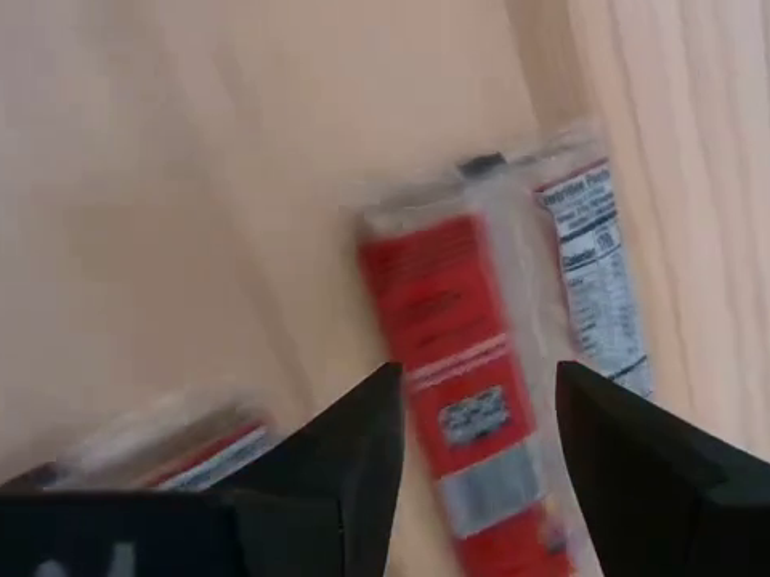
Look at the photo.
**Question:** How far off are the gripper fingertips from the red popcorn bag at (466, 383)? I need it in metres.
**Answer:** The fingertips are 0.069 m from the red popcorn bag at (466, 383).

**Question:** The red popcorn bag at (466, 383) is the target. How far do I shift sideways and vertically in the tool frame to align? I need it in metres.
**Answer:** Aligning the claw with the red popcorn bag at (466, 383) in gripper coordinates takes 0.001 m to the left and 0.036 m down.

